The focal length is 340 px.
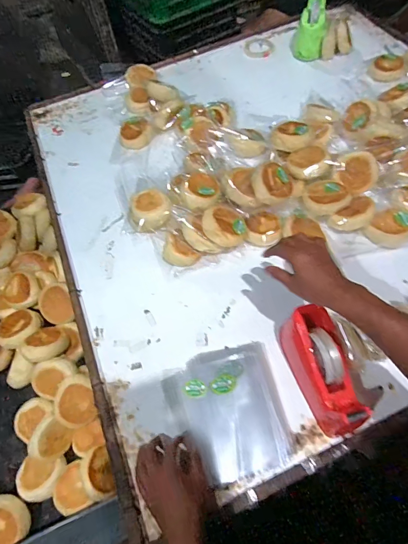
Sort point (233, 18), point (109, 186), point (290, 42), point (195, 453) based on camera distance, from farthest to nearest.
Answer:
point (233, 18)
point (290, 42)
point (109, 186)
point (195, 453)

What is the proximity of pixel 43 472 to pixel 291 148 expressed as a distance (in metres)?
0.89

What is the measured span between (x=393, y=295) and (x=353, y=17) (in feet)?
3.78

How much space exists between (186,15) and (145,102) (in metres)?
0.89

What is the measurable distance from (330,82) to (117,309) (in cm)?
85.2

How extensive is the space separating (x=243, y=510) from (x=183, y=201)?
0.59 m

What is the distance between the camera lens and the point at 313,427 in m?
0.58

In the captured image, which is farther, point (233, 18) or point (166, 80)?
point (233, 18)

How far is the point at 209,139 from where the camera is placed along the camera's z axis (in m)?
0.89

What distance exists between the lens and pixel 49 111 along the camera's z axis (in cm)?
111.8

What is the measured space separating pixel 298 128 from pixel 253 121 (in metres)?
0.18

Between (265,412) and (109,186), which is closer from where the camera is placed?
(265,412)

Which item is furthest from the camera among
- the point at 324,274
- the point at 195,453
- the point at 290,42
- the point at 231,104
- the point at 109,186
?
the point at 290,42

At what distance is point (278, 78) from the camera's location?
1083mm

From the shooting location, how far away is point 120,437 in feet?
1.94

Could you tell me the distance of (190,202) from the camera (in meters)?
0.74

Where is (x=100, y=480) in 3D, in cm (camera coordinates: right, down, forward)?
(-20.0, 40.4, 65.7)

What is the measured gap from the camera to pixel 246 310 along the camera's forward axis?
68.7cm

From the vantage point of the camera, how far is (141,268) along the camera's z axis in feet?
2.48

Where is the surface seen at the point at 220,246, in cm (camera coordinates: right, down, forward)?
(3.4, -5.4, 71.0)

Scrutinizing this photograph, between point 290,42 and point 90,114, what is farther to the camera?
point 290,42

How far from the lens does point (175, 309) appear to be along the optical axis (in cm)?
70.1

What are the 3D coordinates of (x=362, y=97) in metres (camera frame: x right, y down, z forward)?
(0.414, -0.457, 0.886)
